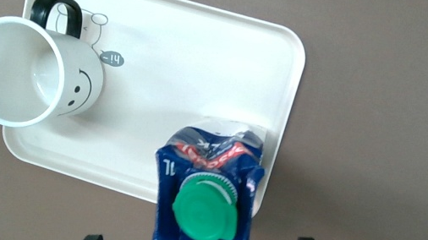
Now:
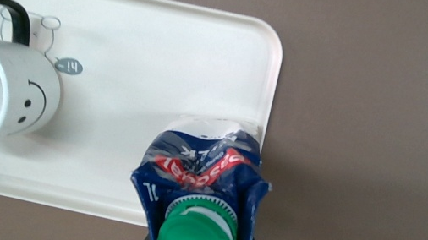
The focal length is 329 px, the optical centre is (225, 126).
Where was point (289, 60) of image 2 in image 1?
[311, 66]
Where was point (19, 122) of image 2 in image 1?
[68, 105]
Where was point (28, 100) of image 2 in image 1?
[77, 87]
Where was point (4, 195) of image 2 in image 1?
[47, 168]
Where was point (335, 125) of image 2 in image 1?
[349, 129]
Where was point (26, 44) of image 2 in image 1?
[77, 37]
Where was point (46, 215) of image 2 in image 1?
[81, 190]
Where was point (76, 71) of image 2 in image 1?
[118, 63]
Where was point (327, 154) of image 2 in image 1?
[340, 155]
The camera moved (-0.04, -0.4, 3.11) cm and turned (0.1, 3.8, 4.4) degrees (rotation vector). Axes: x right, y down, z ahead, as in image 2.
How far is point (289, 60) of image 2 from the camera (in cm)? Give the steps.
In image 1: (311, 66)
Lens distortion: small
Without the rotation = (311, 66) rotated by (-0.1, -3.8, -4.4) degrees = (283, 62)
Disparity in x = 283 − 289 = -6 px, too small to triangulate
Depth ≈ 31.6 cm
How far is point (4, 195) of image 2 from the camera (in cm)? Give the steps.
In image 1: (47, 168)
Lens distortion: small
Without the rotation = (47, 168) rotated by (-0.1, -3.8, -4.4) degrees = (22, 185)
Disparity in x = 22 − 4 = 18 px
Pixels from centre = 22 − 225 = -203 px
Depth = (focal length × move right − pixels from centre × move ahead) ÷ disparity = (329 × (-0.04) − (-203) × 3.11) ÷ 18 = (-13.16 − (-631.33)) ÷ 18 = 618.17 ÷ 18 = 34.3 cm
